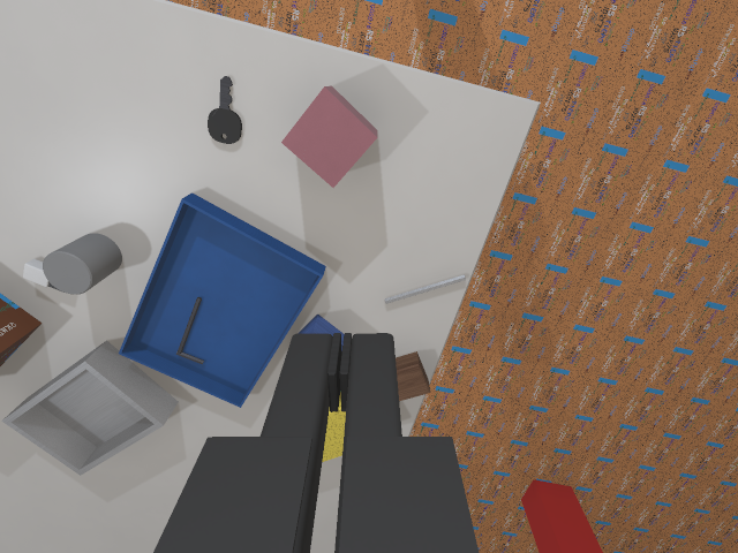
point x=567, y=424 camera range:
160.7 centimetres
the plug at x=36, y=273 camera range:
34.1 centimetres
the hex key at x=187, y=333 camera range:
37.0 centimetres
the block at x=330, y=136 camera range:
25.7 centimetres
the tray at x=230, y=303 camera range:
36.0 centimetres
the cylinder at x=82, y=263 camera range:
30.2 centimetres
